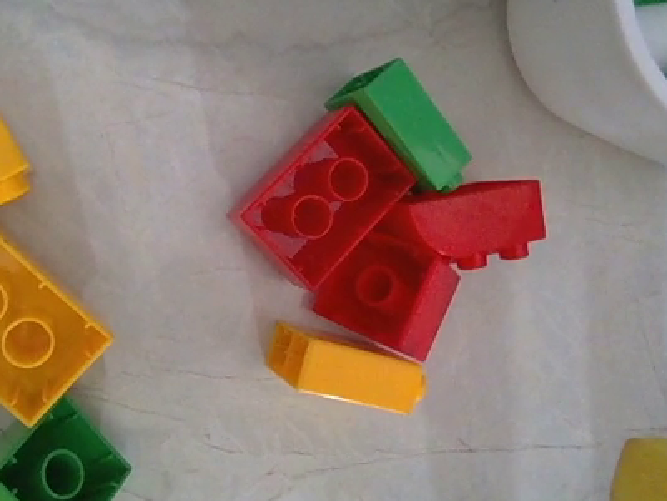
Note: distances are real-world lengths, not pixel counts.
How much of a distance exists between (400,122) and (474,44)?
0.215 ft

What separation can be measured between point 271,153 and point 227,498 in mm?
112

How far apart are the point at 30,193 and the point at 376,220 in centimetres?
10.2

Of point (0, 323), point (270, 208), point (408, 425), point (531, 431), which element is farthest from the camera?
point (531, 431)

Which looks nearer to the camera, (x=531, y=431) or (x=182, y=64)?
(x=182, y=64)

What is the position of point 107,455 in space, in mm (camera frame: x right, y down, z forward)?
(-65, 59, 185)

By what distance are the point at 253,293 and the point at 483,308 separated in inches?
3.42

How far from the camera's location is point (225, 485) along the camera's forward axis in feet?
0.690

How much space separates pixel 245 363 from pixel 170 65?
0.097 metres

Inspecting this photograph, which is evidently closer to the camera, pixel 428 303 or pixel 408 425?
pixel 428 303

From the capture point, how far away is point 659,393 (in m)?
0.278

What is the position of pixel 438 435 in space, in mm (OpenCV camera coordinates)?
(37, 66, 239)

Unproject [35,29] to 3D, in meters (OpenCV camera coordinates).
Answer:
(-0.086, -0.064, 0.180)

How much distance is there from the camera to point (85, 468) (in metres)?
0.184

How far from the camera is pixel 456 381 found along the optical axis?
0.241 metres

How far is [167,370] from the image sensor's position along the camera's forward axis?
0.201 m

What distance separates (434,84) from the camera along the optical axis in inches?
9.05

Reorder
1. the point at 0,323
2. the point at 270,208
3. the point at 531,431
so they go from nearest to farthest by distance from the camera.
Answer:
1. the point at 0,323
2. the point at 270,208
3. the point at 531,431

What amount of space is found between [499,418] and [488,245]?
0.259 ft

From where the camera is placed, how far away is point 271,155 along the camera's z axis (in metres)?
0.209

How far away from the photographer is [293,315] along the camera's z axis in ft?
0.707

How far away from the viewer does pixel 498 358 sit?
0.247 m

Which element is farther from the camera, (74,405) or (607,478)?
(607,478)
